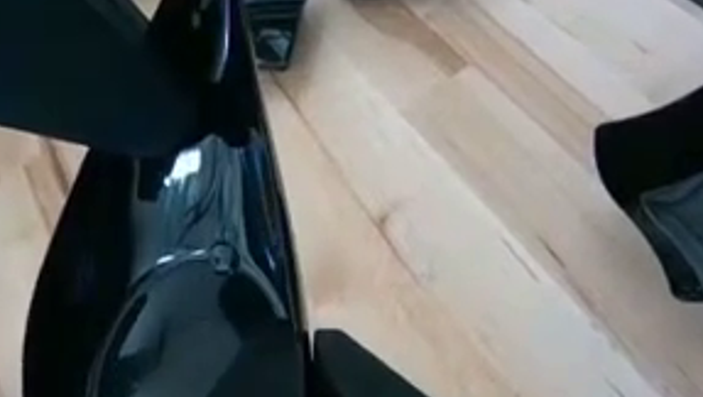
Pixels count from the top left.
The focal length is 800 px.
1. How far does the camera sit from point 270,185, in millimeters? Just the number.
110
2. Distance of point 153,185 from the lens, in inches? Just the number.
4.6
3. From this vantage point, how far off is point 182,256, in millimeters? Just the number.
114
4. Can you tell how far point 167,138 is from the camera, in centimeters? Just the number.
11.4
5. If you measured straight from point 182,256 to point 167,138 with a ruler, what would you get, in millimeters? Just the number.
17
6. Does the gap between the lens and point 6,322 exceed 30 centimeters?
Yep
